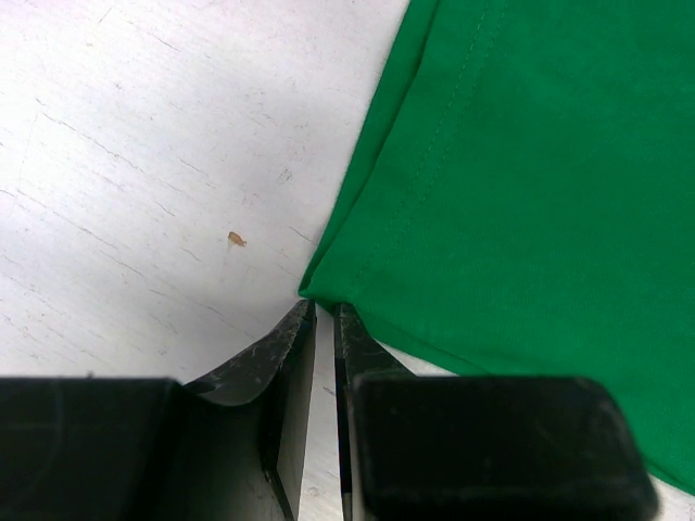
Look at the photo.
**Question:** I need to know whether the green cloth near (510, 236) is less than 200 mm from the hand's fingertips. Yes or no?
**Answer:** yes

